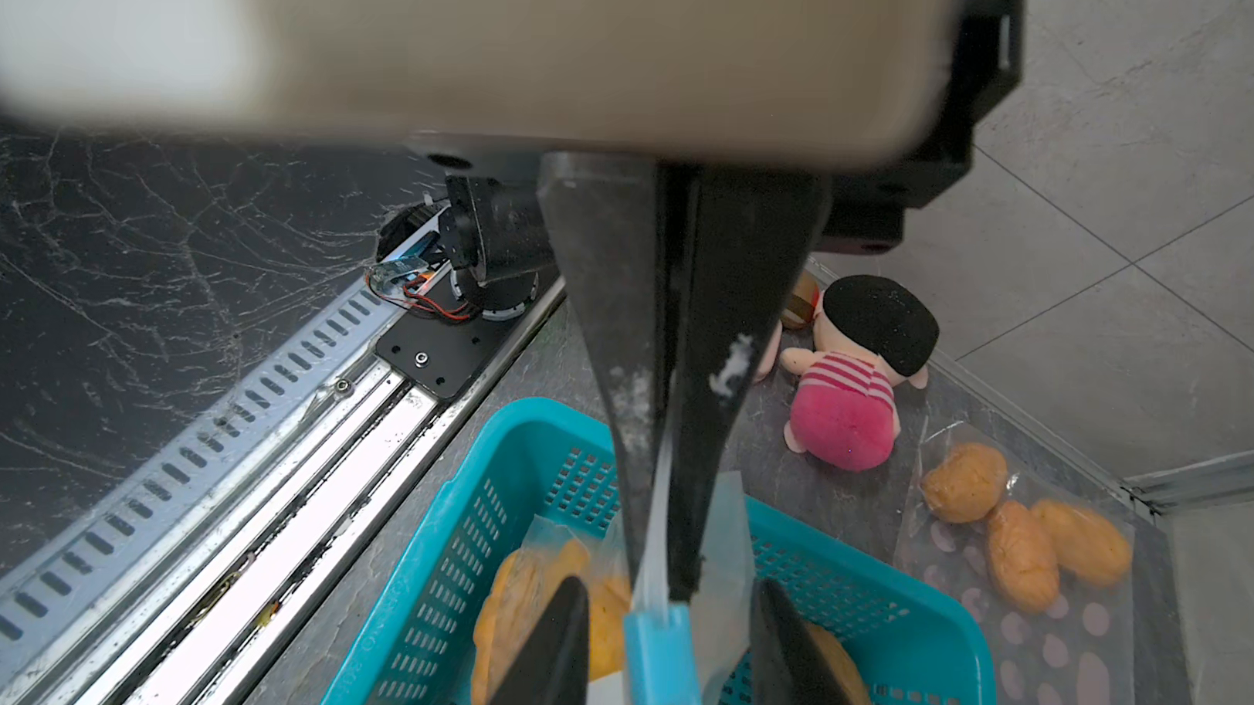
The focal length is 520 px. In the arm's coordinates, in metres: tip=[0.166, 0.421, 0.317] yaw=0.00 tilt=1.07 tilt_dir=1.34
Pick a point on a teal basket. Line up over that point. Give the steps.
Teal basket: pixel (537, 466)
Where the gripper would land: (680, 601)
Error right in the picture ≈ 0.001 m
Error up in the picture ≈ 0.088 m
Picture right, in the arm's axes = (cos(yaw), sin(yaw)) = (cos(0.00), sin(0.00)) = (1.000, 0.000)
Picture up, in the arm's axes = (-sin(yaw), cos(yaw)) = (0.000, 1.000)
Move = error right * picture right + error up * picture up = 0.001 * (1.000, 0.000) + 0.088 * (0.000, 1.000) = (0.001, 0.088) m
Goal = tip + move = (0.166, 0.421) + (0.001, 0.088) = (0.167, 0.509) m
Length of the move = sqrt(0.001^2 + 0.088^2) = 0.088 m
Lined up already (within 0.02 m)? 0.088 >= 0.02, so no
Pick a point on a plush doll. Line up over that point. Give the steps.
Plush doll: pixel (876, 331)
Where the gripper would land: (680, 601)
Error right in the picture ≈ 0.288 m
Error up in the picture ≈ 0.232 m
Picture right, in the arm's axes = (cos(yaw), sin(yaw)) = (cos(0.00), sin(0.00)) = (1.000, 0.000)
Picture up, in the arm's axes = (-sin(yaw), cos(yaw)) = (0.000, 1.000)
Move = error right * picture right + error up * picture up = 0.288 * (1.000, 0.000) + 0.232 * (0.000, 1.000) = (0.288, 0.232) m
Goal = tip + move = (0.166, 0.421) + (0.288, 0.232) = (0.454, 0.653) m
Length of the move = sqrt(0.288^2 + 0.232^2) = 0.370 m
Lined up already (within 0.02 m)? 0.370 >= 0.02, so no
